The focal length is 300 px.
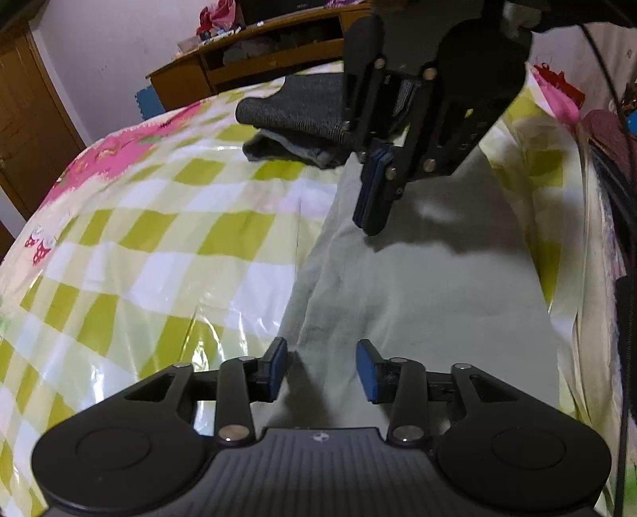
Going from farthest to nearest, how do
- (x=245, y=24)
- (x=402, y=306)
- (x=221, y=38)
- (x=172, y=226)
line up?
(x=245, y=24) > (x=221, y=38) > (x=172, y=226) > (x=402, y=306)

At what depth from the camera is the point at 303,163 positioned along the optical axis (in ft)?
1.025

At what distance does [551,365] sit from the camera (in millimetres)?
117

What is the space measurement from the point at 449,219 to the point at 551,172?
4.37 inches

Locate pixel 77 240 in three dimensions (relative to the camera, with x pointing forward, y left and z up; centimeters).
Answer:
(29.9, 32.6, 4.7)

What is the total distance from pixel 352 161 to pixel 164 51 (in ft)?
6.458

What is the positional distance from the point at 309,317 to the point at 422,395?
4.09 inches

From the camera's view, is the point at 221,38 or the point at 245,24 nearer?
the point at 221,38

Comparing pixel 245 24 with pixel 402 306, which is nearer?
pixel 402 306

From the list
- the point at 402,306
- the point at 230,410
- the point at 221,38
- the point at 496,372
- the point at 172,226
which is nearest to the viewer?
the point at 230,410

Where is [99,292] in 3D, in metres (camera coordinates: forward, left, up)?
(0.235, 0.218, -0.018)

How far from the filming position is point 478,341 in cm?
13.9

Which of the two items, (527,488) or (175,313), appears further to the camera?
(175,313)

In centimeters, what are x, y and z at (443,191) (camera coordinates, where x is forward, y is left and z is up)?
(21.3, -9.6, 6.6)

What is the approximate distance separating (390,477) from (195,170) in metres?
0.384

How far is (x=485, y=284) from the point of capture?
158 millimetres

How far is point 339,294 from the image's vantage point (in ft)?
0.599

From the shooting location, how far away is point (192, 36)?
1227mm

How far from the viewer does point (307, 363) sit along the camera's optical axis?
164mm

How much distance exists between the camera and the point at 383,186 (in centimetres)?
17.1

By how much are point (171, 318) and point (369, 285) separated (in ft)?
0.470

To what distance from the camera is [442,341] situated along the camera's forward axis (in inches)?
5.75

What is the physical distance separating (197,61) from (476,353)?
1459mm
